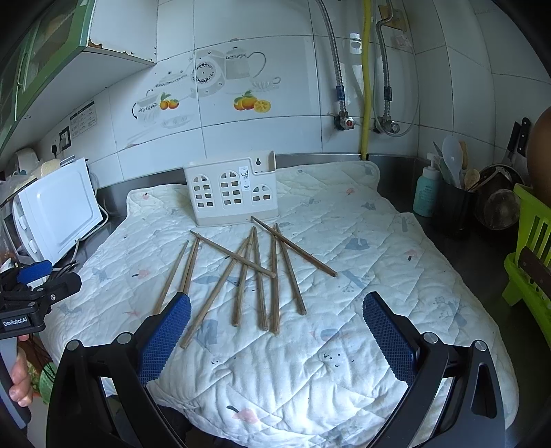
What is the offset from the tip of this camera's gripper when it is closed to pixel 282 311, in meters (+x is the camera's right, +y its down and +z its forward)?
(0.008, 0.058, 0.121)

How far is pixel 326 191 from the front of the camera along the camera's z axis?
56.7cm

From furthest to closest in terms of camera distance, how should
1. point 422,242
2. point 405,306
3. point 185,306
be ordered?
1. point 422,242
2. point 405,306
3. point 185,306

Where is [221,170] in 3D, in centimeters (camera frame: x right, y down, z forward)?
(-10.7, -12.8, 40.1)

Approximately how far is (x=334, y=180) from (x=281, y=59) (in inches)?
14.72

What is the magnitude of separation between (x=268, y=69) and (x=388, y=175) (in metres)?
0.458

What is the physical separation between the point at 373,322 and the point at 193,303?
0.809ft

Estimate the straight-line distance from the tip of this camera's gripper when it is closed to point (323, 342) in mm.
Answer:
121

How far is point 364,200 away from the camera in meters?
0.521

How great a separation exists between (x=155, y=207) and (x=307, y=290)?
0.543 meters

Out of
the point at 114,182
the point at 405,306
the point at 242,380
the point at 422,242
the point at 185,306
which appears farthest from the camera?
the point at 114,182

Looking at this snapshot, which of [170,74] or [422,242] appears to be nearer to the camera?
[422,242]

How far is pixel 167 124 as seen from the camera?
50.6 cm

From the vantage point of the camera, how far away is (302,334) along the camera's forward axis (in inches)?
8.51

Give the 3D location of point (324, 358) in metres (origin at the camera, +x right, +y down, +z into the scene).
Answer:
(0.051, 0.126, 0.186)

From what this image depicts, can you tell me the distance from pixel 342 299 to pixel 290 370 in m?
0.117

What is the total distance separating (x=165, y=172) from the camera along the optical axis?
0.562 meters

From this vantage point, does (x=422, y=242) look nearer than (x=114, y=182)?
Yes

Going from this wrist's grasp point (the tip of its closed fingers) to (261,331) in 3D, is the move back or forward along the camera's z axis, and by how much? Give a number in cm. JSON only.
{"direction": "forward", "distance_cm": 9.6}

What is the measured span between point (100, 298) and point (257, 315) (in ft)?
0.938

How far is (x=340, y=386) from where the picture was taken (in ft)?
0.517

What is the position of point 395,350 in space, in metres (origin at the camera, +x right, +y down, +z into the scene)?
(0.049, 0.047, 0.066)

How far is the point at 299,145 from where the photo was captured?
0.551 meters

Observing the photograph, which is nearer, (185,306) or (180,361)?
(185,306)

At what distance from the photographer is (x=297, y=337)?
0.214m

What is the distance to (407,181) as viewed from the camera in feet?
1.834

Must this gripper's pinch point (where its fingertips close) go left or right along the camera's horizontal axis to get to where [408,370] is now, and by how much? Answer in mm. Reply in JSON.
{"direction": "right", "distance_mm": 47}
